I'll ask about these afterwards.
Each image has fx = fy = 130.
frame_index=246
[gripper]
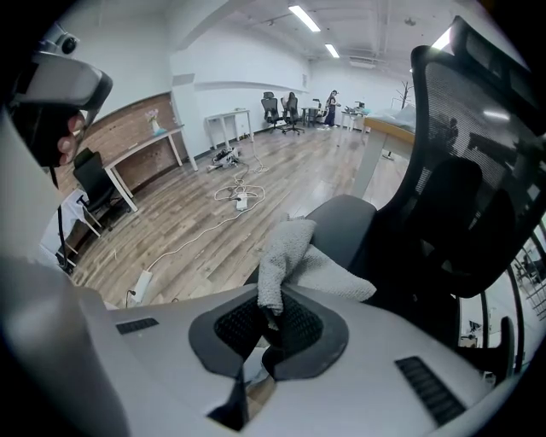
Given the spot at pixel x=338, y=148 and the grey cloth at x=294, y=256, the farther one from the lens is the spot at pixel x=338, y=148.
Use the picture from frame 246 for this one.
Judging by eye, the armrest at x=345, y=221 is 16.4 centimeters from the camera.
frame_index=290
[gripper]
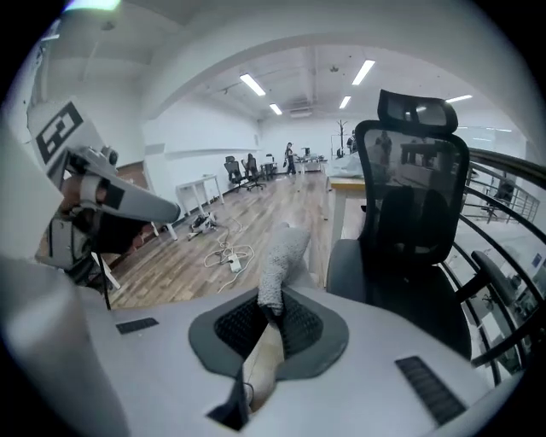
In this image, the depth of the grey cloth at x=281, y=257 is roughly 10.9 centimeters.
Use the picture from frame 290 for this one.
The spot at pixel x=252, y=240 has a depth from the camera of 154.9 centimeters.
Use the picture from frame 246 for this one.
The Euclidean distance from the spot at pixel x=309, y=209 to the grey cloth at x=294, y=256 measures 103.1 centimeters.
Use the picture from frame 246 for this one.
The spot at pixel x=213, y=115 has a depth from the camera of 202.9 centimeters.
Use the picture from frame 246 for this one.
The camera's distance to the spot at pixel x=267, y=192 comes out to 130.0 centimeters.
